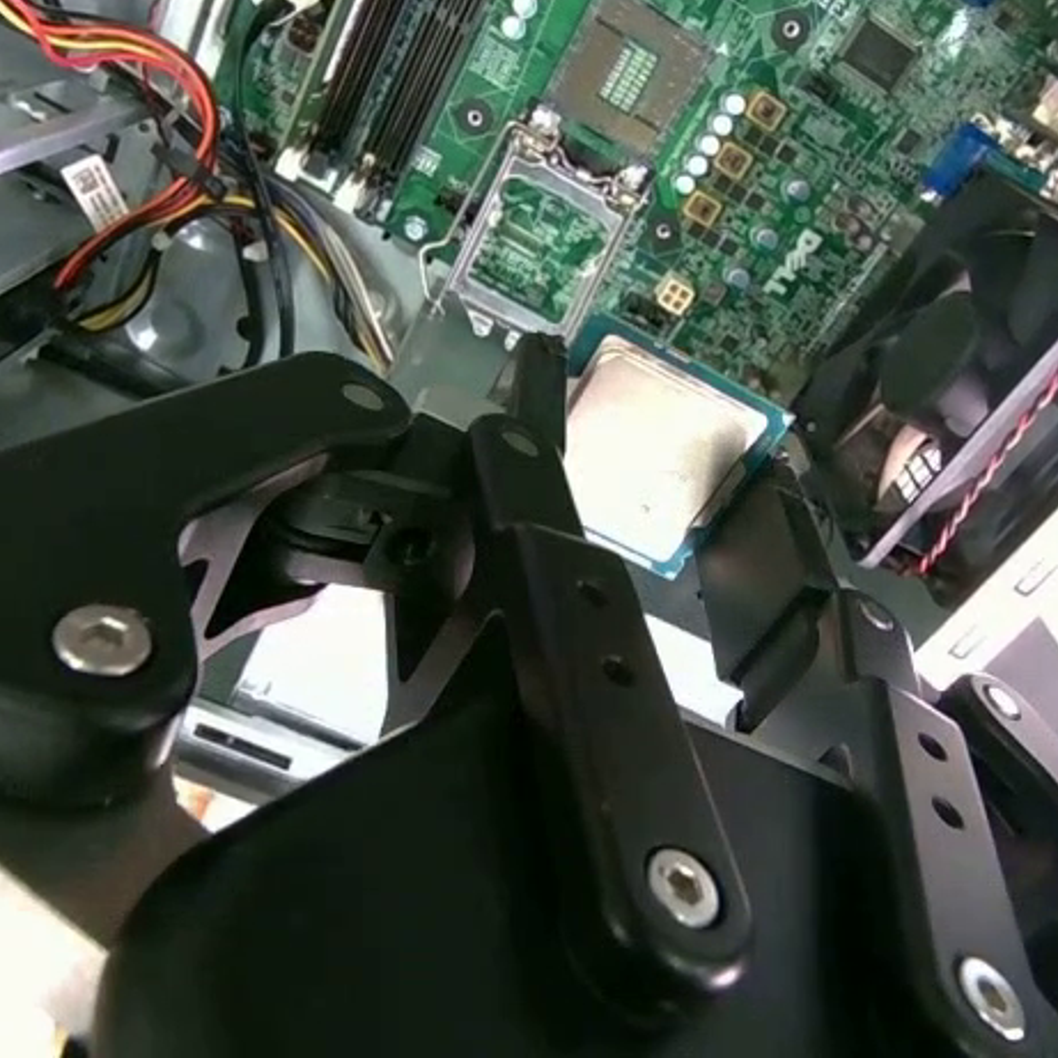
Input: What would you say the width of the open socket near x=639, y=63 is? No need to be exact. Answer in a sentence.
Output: To grasp the open socket near x=639, y=63, the gripper must open about 41 millimeters.
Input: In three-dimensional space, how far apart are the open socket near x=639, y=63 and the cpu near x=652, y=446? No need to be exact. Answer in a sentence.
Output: Between the open socket near x=639, y=63 and the cpu near x=652, y=446, the distance is 196 millimeters.
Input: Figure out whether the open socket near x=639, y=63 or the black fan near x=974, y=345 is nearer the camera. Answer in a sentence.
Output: Depth-wise, of the black fan near x=974, y=345 and the open socket near x=639, y=63, the nearer is the black fan.
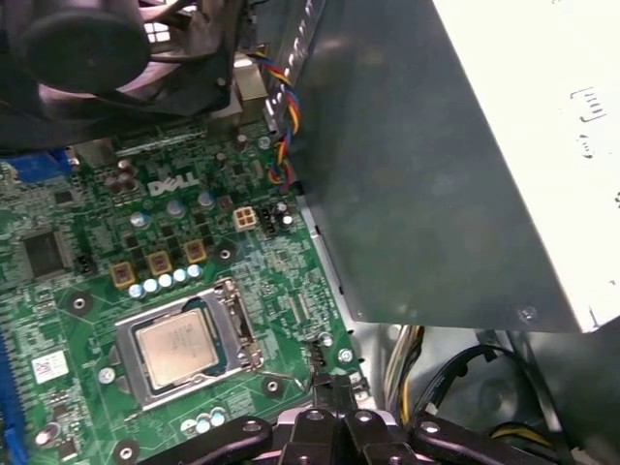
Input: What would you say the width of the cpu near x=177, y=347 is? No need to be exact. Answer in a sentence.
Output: To grasp the cpu near x=177, y=347, the gripper must open about 33 millimeters.
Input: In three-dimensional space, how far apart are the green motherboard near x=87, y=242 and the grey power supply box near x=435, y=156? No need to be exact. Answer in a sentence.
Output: Between the green motherboard near x=87, y=242 and the grey power supply box near x=435, y=156, the distance is 173 millimeters.
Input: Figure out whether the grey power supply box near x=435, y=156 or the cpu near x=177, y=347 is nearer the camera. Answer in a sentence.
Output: Depth-wise, of the cpu near x=177, y=347 and the grey power supply box near x=435, y=156, the nearer is the grey power supply box.
